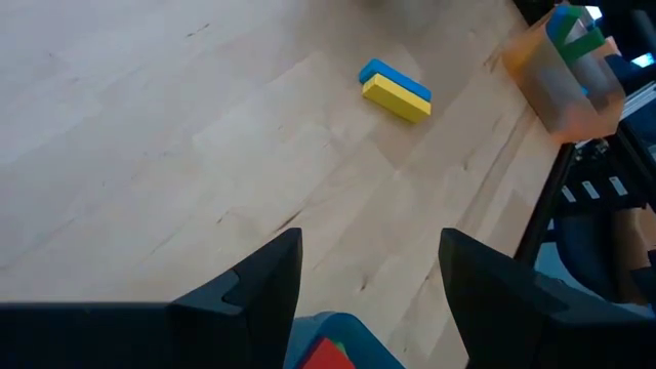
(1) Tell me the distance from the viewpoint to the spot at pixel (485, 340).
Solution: 7.8 cm.
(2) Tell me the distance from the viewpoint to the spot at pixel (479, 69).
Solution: 45.5 cm.
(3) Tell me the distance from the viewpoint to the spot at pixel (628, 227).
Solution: 91.7 cm.
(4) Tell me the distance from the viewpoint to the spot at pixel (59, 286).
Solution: 19.4 cm.
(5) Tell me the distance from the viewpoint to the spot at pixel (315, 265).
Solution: 27.4 cm.
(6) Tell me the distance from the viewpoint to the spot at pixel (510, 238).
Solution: 40.6 cm.
